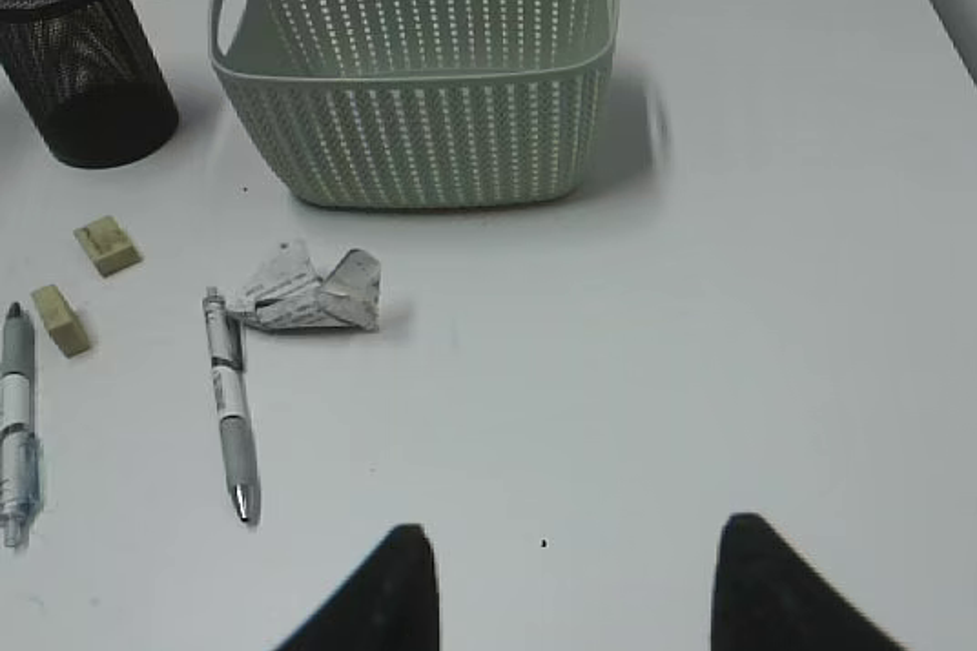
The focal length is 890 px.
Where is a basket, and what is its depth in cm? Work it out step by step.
Position in the image: (421, 95)
Endpoints: (232, 103), (600, 103)
Apparent span = 600 - 232 = 368 px
True span ≈ 18.4 cm
Distance from the camera = focal length × true span / apparent span = 890 × 18.4 / 368 = 44.5 cm
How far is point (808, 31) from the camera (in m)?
0.61
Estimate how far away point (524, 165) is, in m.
0.47
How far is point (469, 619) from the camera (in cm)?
35.1
